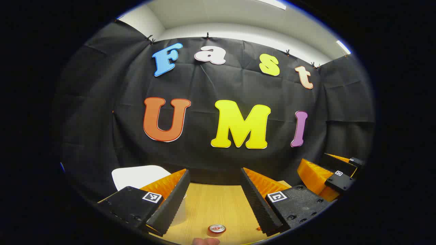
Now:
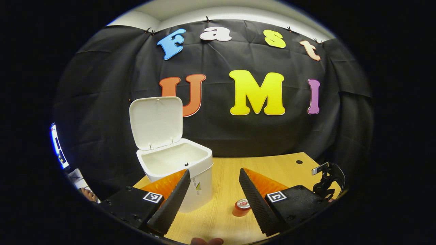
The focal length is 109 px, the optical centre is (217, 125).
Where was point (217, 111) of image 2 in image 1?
[197, 140]
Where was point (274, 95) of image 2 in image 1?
[258, 129]
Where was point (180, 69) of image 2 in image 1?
[167, 90]
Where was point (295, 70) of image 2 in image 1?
[284, 101]
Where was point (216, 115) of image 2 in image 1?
[196, 144]
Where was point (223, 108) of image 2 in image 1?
[204, 138]
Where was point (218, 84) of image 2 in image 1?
[202, 113]
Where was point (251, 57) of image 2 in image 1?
[241, 85]
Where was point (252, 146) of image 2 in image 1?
[230, 177]
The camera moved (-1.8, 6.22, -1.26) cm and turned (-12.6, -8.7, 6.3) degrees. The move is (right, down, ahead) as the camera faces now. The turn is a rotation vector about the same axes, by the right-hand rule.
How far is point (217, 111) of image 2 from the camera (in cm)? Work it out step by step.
Match in image 1: (197, 140)
Lens distortion: small
With the camera's turn undone = (197, 140) rotated by (12.6, 8.7, -6.3) degrees = (214, 117)
Shift in y = 117 - 111 = 6 px, too small to triangulate
Estimated depth ≈ 62.7 cm
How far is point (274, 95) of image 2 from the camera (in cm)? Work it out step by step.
Match in image 1: (258, 129)
Lens distortion: too large to triangulate
Estimated depth ≈ 57.4 cm
